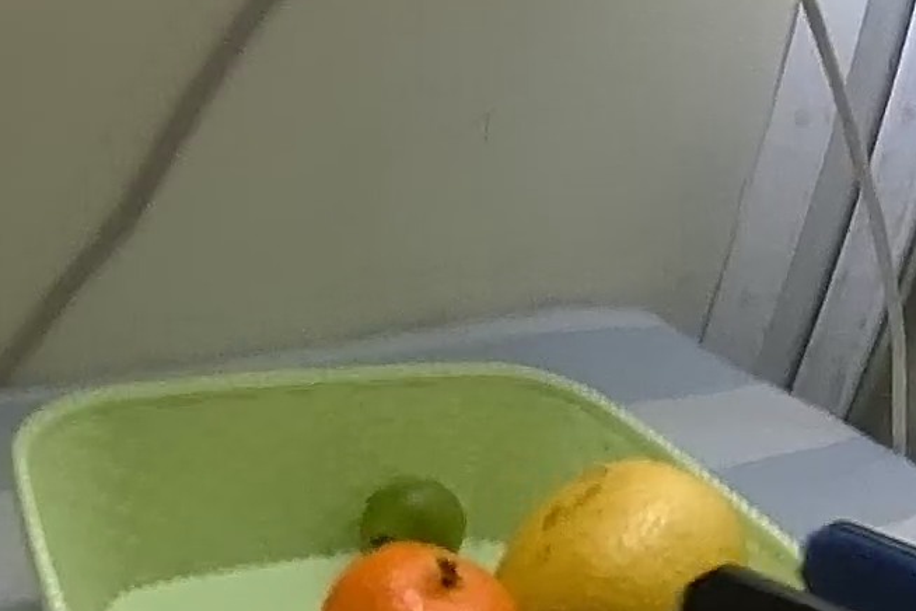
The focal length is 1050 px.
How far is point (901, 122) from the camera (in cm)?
51.0
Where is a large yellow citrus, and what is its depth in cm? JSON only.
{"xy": [622, 552], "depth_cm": 21.7}
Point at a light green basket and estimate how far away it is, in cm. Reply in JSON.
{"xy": [90, 510], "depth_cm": 25.5}
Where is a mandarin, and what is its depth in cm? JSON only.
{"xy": [419, 608], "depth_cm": 19.4}
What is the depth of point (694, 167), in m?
0.530
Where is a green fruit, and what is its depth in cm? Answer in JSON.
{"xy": [412, 513], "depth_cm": 28.7}
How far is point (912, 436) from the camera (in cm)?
56.2
